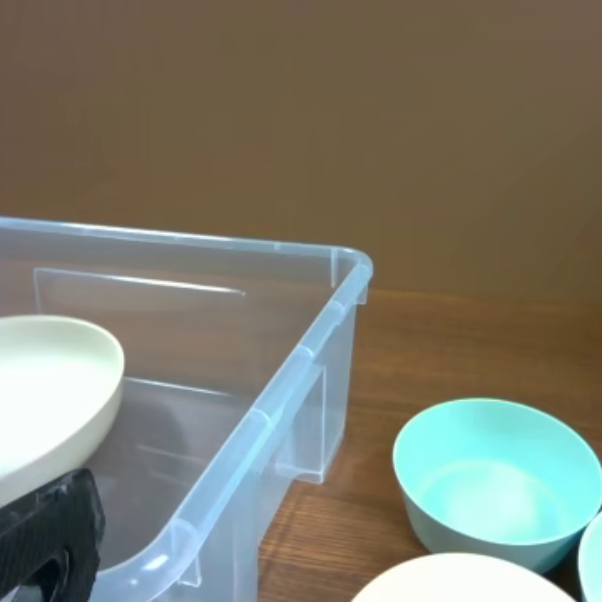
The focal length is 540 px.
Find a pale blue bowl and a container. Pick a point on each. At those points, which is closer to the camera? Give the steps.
Pale blue bowl: pixel (497, 467), depth ≈ 36.3 cm
Container: pixel (229, 310), depth ≈ 40.7 cm
Compare the depths: 36.3 < 40.7
Closer to the camera: pale blue bowl
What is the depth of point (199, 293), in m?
0.408
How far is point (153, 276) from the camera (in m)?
0.413
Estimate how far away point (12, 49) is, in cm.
58.6
